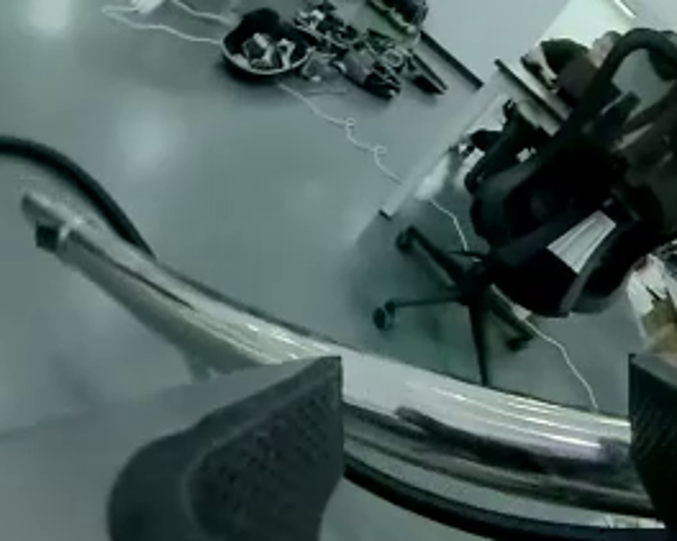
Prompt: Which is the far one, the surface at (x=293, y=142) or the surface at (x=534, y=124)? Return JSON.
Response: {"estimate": "surface at (x=293, y=142)"}

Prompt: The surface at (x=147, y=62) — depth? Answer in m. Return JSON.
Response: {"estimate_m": 1.40}

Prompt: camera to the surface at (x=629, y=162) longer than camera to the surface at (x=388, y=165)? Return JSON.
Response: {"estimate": false}

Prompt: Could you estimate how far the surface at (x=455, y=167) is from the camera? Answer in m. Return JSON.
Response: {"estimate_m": 2.21}

